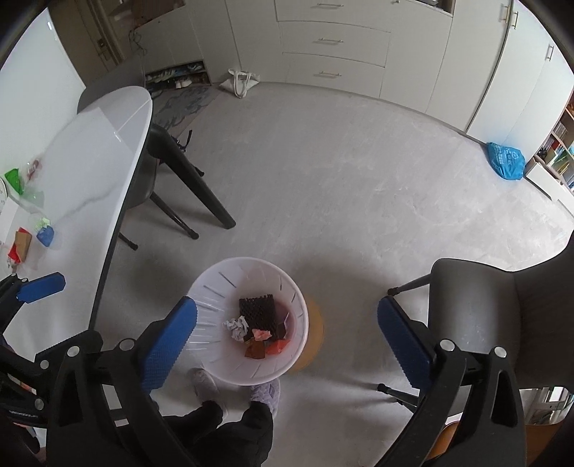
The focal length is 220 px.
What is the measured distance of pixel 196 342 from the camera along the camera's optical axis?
393 mm

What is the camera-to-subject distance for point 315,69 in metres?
1.398

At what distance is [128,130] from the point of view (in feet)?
1.059

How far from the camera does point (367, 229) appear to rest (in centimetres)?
102.7

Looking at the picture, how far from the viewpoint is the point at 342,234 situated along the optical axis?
1.031 meters

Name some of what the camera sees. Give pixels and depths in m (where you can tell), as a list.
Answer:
- white bin (215, 287): 0.477 m
- blue wad (45, 237)
- table (96, 173)
- chair (502, 315)

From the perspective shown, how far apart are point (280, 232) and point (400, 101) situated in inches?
55.14

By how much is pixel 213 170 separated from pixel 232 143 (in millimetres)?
250

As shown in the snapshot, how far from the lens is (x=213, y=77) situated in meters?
1.743

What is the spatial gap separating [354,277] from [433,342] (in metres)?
0.918

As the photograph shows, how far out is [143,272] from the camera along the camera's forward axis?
103.4 cm

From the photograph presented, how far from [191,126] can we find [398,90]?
5.495 ft

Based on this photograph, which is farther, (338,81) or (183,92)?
(183,92)

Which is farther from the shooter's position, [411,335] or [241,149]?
[241,149]

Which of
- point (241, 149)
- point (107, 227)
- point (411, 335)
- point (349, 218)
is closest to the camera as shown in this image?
point (411, 335)

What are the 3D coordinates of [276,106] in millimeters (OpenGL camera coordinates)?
(-88, 1025, -1516)

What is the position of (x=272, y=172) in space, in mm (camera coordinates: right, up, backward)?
(-87, 367, -1227)

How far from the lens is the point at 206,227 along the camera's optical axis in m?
1.116
